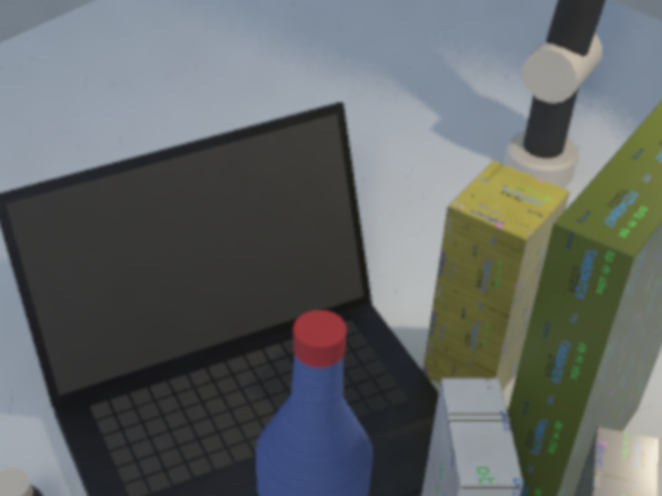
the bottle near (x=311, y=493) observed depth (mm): 661
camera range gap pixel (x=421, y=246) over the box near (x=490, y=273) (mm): 257
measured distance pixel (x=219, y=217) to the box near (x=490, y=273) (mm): 247
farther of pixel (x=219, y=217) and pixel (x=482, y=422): pixel (x=219, y=217)
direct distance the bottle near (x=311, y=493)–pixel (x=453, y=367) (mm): 330
